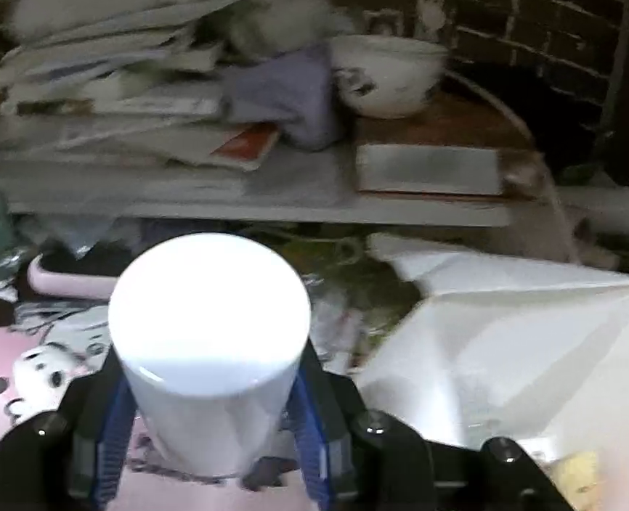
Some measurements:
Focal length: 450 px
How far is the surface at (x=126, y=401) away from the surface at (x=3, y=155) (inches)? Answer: ~15.9 inches
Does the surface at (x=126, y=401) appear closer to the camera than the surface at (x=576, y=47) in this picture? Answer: Yep
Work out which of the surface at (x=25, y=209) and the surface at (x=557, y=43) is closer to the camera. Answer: The surface at (x=25, y=209)
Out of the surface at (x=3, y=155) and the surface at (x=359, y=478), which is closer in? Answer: The surface at (x=359, y=478)
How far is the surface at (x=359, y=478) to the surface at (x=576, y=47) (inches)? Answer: ~30.7 inches
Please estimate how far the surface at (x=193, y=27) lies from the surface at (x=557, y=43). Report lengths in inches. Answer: ~23.0 inches
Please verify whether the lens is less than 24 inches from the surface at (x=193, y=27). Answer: Yep
